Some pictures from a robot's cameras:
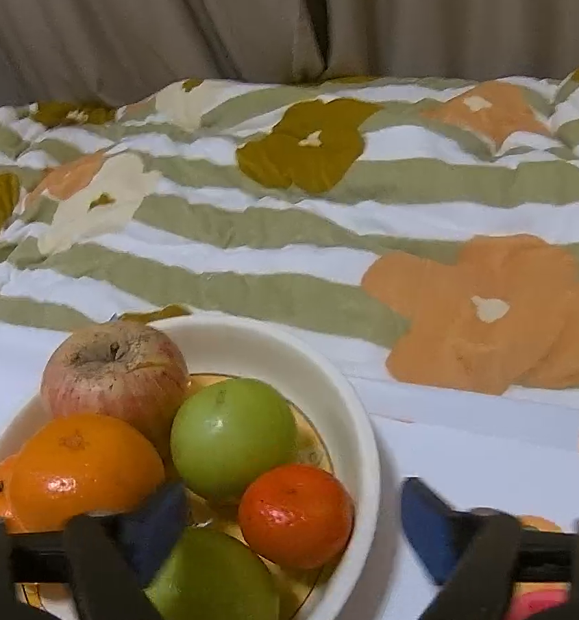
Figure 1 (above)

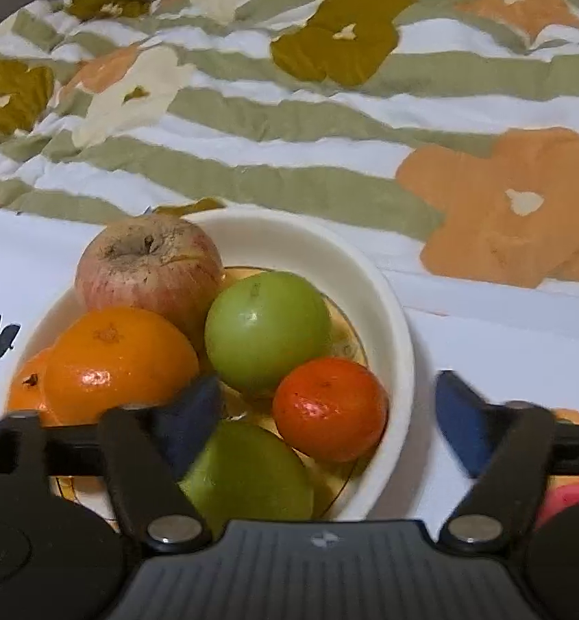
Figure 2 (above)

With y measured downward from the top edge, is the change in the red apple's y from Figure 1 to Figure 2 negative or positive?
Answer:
negative
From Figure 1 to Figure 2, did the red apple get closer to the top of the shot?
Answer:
yes
